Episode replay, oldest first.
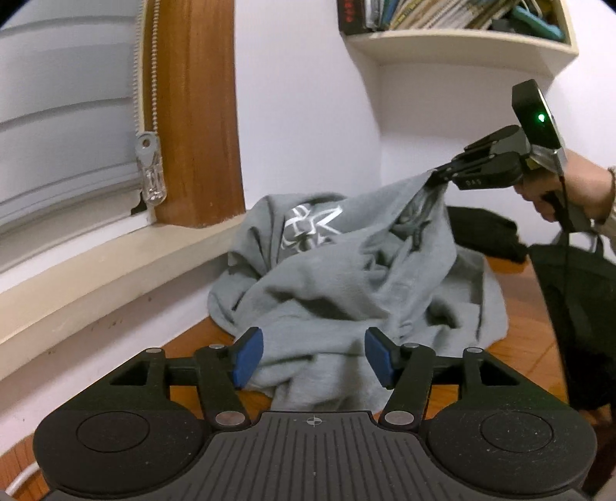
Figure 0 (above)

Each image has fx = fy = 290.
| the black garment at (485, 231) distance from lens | 20.2 in |
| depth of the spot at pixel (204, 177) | 12.1 in |
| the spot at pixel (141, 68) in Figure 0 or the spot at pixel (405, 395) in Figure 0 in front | The spot at pixel (405, 395) in Figure 0 |
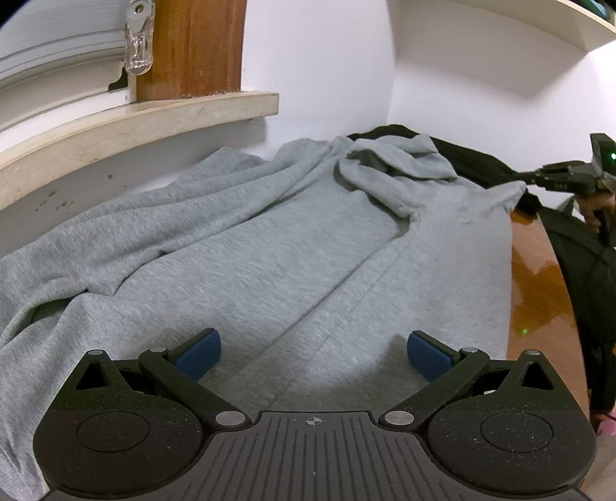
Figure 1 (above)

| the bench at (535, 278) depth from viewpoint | 9.4 in |
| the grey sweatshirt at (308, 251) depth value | 8.9 in |
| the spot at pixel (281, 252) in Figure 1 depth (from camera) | 8.6 in |
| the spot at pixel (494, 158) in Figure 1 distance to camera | 22.1 in |
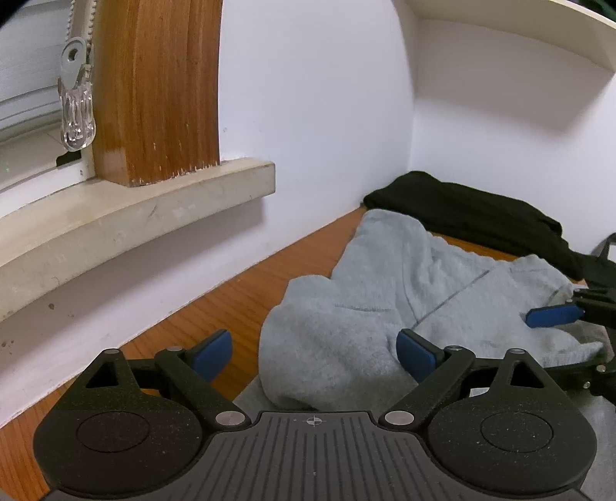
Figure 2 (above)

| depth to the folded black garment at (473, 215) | 16.7 in |
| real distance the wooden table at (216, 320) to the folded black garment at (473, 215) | 16.6 in |
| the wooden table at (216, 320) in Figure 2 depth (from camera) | 8.8 in |
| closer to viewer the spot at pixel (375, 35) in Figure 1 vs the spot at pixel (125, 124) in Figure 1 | The spot at pixel (125, 124) in Figure 1 |
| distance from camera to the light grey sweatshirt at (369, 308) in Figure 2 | 8.8 in |
